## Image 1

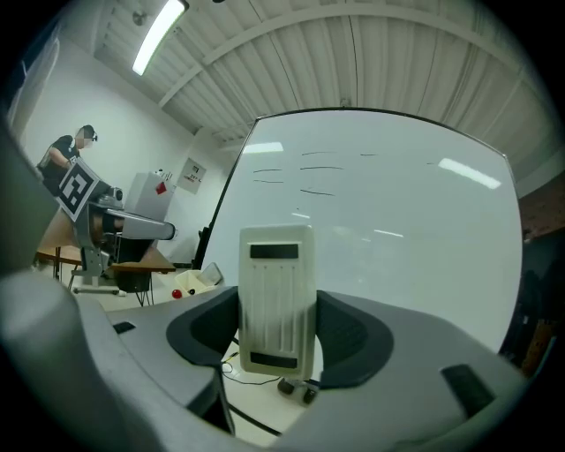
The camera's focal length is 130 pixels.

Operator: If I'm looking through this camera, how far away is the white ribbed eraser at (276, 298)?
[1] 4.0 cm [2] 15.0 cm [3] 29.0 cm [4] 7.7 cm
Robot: [4] 7.7 cm
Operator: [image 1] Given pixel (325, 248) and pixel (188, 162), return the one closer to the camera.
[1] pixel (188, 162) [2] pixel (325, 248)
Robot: [2] pixel (325, 248)
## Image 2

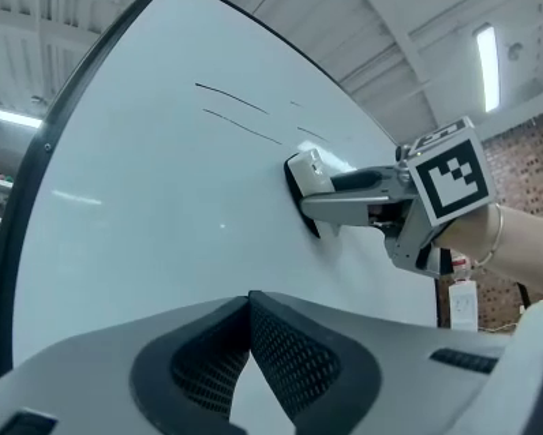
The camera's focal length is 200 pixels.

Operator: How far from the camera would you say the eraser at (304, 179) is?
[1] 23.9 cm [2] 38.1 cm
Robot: [1] 23.9 cm
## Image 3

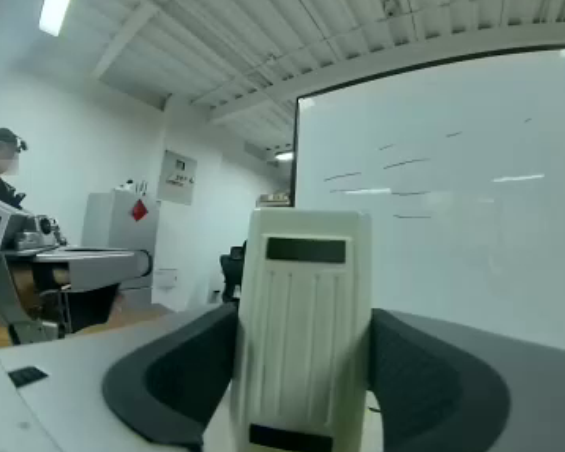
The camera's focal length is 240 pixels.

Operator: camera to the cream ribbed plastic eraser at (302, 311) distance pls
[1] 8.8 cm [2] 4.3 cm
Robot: [1] 8.8 cm
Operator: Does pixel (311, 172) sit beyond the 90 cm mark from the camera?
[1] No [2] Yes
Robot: [1] No
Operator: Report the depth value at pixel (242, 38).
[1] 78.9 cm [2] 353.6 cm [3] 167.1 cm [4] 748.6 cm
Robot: [3] 167.1 cm
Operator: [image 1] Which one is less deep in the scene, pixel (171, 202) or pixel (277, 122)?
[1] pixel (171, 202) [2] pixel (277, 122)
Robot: [2] pixel (277, 122)
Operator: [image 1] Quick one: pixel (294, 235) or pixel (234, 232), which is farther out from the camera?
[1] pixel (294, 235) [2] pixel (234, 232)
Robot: [2] pixel (234, 232)
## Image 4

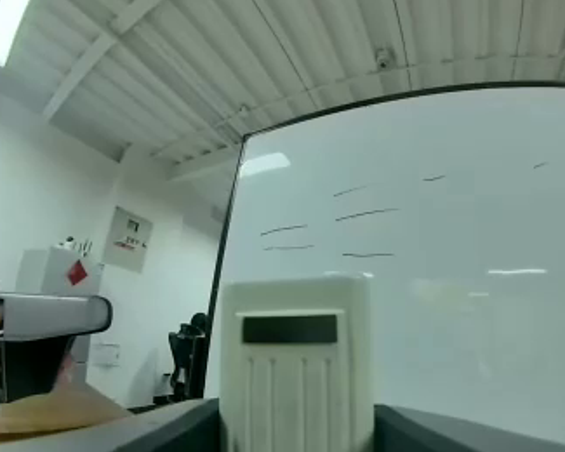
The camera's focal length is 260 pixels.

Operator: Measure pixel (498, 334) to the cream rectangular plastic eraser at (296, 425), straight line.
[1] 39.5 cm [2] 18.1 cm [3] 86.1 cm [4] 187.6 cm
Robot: [1] 39.5 cm
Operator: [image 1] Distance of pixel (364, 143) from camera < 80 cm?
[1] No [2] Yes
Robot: [2] Yes
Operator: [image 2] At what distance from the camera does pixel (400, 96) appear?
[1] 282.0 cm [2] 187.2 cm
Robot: [2] 187.2 cm
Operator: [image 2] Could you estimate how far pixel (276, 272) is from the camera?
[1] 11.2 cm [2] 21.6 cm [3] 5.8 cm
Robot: [2] 21.6 cm
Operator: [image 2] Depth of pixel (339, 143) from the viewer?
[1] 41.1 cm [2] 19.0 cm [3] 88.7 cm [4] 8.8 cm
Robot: [1] 41.1 cm
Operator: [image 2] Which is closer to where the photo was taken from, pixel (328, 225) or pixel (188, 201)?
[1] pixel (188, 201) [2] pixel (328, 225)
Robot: [1] pixel (188, 201)
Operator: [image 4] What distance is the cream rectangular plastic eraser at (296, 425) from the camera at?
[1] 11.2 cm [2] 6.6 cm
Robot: [2] 6.6 cm
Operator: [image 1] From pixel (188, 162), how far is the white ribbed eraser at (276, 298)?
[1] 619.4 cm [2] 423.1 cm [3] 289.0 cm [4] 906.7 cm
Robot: [3] 289.0 cm
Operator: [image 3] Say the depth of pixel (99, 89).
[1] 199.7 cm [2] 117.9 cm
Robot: [1] 199.7 cm
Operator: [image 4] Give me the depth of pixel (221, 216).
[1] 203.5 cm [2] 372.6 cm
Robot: [2] 372.6 cm
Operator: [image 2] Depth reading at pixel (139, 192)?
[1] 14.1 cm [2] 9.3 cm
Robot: [1] 14.1 cm
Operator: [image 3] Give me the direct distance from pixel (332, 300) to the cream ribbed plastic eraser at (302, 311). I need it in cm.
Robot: 1.2 cm
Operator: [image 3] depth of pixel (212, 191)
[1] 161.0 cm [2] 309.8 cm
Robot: [2] 309.8 cm
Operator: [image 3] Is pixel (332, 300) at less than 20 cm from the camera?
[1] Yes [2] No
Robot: [1] Yes
